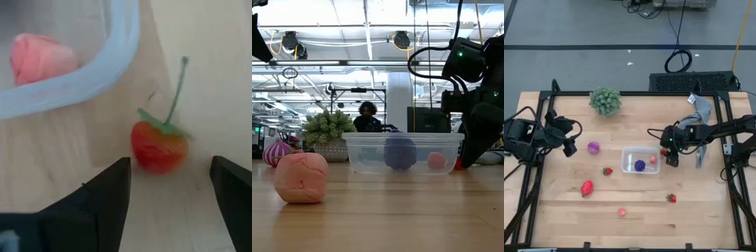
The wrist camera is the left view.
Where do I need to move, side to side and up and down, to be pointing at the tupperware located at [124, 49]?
2 cm to the left; 5 cm up
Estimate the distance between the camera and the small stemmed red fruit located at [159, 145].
10 cm
